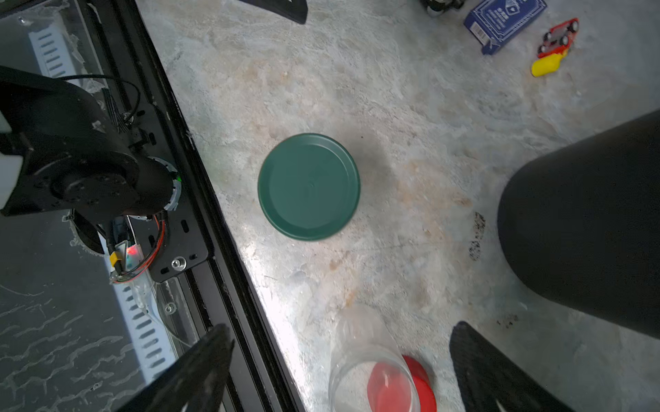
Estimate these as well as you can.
Operator: Find the gripper displacement, left-right and up-down in the camera view, that aligns it with the blue box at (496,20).
Robot: 20.7 cm right / 15.3 cm up.
Operator: How far left or right should I steer the arm to line up with the green lid?
Robot: 2.3 cm left.
Operator: Quick one: in the hand's frame, is the green lid up or down from the tool line, and how far?
Robot: 1.7 cm up.
Operator: Determine if the end effector, advanced 50 cm along its pointing direction, would still be short of the blue box. Yes or no?
Robot: No.
Operator: How far ahead of the fingertips is the green lid, measured along the gripper's pointing direction?
Robot: 10.7 cm.
